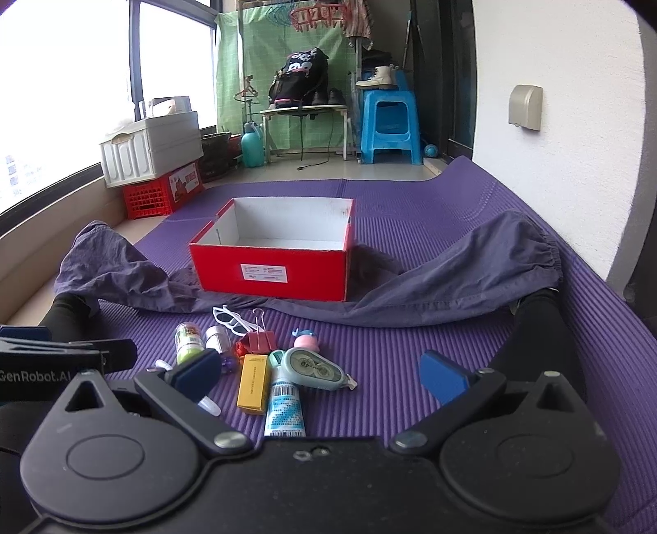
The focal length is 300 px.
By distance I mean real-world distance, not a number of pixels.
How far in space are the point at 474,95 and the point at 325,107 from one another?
2.780ft

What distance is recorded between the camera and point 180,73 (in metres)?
1.425

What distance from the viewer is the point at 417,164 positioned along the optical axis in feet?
5.117

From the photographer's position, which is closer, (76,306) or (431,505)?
(431,505)

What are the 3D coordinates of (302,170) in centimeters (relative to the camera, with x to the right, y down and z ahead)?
(-10.0, -55.5, 149.6)

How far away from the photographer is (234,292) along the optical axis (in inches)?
21.64

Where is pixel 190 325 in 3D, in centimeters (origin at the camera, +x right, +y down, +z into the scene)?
(-19.8, 7.1, 42.8)

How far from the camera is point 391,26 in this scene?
168.5 centimetres

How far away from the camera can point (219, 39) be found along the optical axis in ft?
5.030

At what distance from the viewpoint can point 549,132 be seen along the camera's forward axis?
18.10 inches

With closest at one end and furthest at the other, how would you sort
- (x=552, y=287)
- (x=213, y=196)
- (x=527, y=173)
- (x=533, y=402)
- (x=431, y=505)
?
(x=431, y=505), (x=533, y=402), (x=552, y=287), (x=527, y=173), (x=213, y=196)

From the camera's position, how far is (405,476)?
4.6cm

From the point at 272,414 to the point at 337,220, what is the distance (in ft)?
1.455

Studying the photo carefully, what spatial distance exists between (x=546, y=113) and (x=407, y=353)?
1.932 feet

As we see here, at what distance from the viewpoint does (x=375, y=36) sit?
5.689 feet

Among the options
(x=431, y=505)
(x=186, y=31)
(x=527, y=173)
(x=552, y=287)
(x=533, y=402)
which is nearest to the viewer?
(x=431, y=505)

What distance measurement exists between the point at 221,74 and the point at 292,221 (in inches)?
67.69

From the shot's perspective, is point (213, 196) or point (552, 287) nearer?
point (552, 287)

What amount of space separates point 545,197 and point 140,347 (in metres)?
0.847

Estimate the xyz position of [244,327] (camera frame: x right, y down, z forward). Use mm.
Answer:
(-122, 76, 465)

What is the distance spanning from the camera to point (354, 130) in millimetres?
1639

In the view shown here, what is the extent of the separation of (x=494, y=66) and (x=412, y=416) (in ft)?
3.070

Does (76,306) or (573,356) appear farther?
(76,306)
